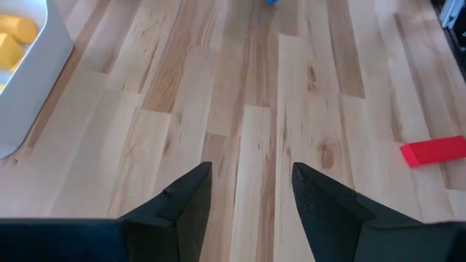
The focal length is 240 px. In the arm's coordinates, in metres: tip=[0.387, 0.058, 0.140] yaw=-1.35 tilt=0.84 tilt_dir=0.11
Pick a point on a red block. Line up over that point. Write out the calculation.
Red block: at (440, 150)
Where the gripper would land: (228, 220)
Gap right in the picture: about 0.275 m
Gap up in the picture: about 0.086 m
Picture right, in the arm's axes = (cos(yaw), sin(yaw)) = (cos(-1.35), sin(-1.35)) = (0.219, -0.976)
Picture up, in the arm's axes = (-sin(yaw), cos(yaw)) = (0.976, 0.219)
Move = gap right * picture right + gap up * picture up = 0.275 * (0.219, -0.976) + 0.086 * (0.976, 0.219) = (0.144, -0.250) m
Goal = tip + move = (0.387, 0.058) + (0.144, -0.250) = (0.531, -0.192) m
Length of the move = sqrt(0.144^2 + (-0.250)^2) = 0.289 m
Lined up before moving (within 0.02 m)? 0.289 >= 0.02, so no
